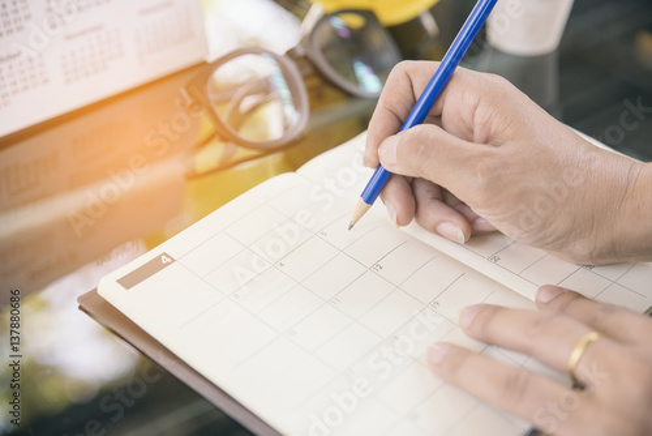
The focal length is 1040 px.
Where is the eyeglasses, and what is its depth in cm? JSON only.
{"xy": [279, 86], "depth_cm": 58.7}
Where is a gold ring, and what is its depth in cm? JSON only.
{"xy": [579, 354], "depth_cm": 42.0}
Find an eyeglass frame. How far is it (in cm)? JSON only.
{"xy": [291, 80], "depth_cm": 58.3}
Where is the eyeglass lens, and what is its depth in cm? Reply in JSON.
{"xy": [253, 98], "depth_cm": 58.5}
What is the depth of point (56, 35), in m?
0.55
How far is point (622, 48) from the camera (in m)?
0.65
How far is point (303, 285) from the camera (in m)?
0.46
